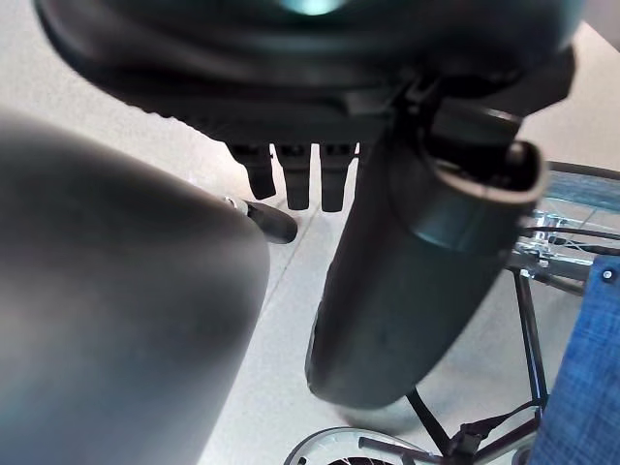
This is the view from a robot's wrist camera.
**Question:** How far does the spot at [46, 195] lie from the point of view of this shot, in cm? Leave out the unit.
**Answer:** 11

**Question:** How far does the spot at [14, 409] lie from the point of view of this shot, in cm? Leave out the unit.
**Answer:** 9

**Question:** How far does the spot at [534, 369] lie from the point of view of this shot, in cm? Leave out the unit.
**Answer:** 50

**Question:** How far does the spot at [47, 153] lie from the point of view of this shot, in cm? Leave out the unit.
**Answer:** 11

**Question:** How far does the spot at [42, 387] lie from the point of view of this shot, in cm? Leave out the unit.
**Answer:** 9

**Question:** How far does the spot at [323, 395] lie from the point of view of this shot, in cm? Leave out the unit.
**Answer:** 8

